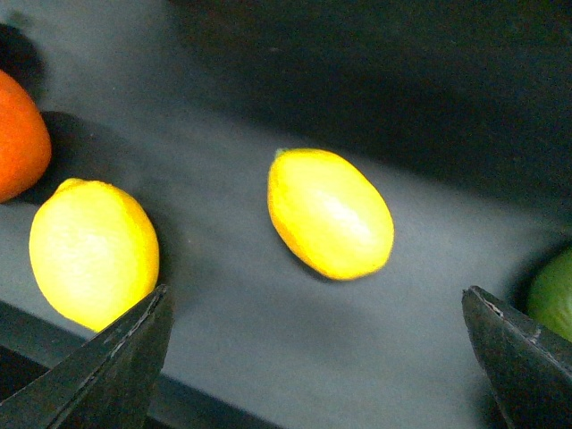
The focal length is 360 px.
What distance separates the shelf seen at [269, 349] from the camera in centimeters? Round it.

23 centimeters

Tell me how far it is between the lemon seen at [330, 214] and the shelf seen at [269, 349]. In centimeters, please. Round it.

10 centimeters

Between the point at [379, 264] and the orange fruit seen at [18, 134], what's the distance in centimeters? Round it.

23 centimeters

